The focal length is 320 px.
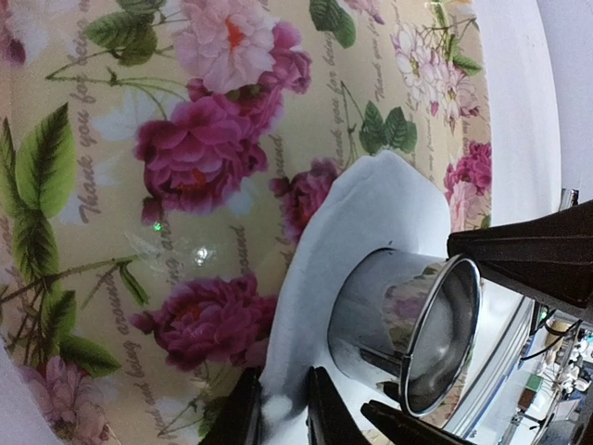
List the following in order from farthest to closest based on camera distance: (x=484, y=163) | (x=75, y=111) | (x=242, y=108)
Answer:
(x=484, y=163), (x=242, y=108), (x=75, y=111)

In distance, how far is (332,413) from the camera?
6.9 cm

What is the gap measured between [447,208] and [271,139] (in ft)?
0.338

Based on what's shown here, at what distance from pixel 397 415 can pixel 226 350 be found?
0.058 meters

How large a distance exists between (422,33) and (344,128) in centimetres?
7.9

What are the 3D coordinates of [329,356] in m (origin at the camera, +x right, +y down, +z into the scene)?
(0.015, 0.051, 0.107)

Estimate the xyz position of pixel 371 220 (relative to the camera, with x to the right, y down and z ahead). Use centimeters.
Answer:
(3.0, 0.1, 11.2)

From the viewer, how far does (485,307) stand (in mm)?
224

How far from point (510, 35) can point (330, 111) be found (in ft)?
0.863

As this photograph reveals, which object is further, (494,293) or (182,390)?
(494,293)

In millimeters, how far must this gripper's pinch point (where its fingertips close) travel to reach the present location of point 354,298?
34

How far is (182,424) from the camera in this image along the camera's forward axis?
86 mm

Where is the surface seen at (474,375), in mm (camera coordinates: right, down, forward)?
(187, 159, 252)

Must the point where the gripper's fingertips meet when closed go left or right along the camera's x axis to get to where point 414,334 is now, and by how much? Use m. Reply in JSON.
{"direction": "right", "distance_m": 0.035}

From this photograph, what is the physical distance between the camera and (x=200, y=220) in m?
0.082

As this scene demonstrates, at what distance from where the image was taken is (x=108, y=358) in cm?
7.2

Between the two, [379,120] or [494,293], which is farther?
[494,293]

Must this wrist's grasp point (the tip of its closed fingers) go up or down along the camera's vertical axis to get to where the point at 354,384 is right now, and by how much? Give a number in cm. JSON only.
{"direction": "down", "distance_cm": 1.9}

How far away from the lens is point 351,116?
0.107 meters

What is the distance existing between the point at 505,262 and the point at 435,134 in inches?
2.78

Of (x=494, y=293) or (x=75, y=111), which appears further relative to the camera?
(x=494, y=293)

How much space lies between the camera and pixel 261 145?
8.9cm

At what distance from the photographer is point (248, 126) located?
8.6 cm

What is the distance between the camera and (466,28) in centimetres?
13.5

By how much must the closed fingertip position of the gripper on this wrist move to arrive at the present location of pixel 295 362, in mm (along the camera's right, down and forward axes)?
(2, -4, 4)

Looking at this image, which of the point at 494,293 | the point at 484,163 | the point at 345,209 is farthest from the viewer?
the point at 494,293

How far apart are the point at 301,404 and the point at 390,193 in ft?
0.264
